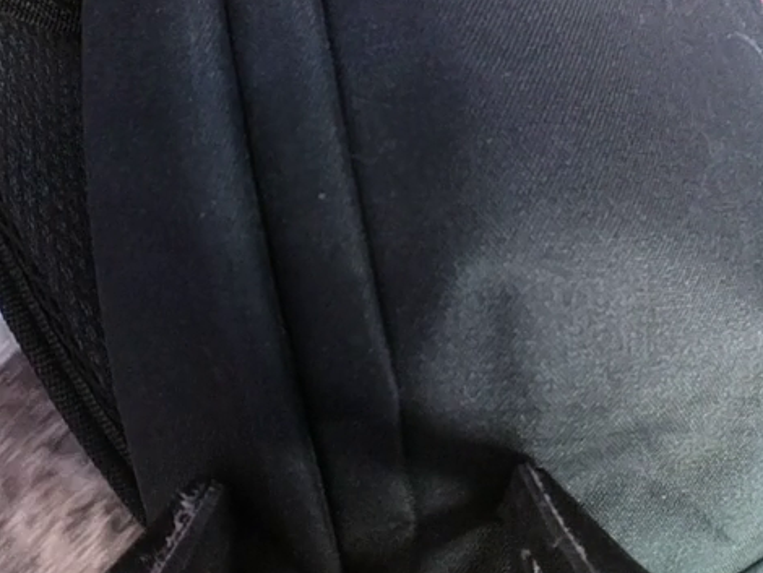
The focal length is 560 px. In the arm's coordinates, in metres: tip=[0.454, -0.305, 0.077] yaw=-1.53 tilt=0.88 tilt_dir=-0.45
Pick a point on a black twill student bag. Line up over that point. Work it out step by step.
Black twill student bag: at (317, 146)
Going straight down, the gripper lands at: (265, 464)
Offset right in the picture ≈ -0.010 m (as if seen from straight overhead; perspective puts the point's pixel right of the landing spot)
Offset up in the picture ≈ 0.069 m
Picture right, in the arm's axes = (cos(yaw), sin(yaw)) = (cos(-1.53), sin(-1.53)) = (0.041, -0.999)
Picture up, in the arm's axes = (-sin(yaw), cos(yaw)) = (0.999, 0.041)
Move = offset right × picture right + offset up × picture up = -0.010 × (0.041, -0.999) + 0.069 × (0.999, 0.041) = (0.069, 0.013) m
New position = tip + move = (0.454, -0.305) + (0.069, 0.013) = (0.523, -0.292) m
Distance to move = √(0.069² + 0.013²) = 0.070 m
Lined up already (within 0.02 m)? 0.070 ≥ 0.02, so no
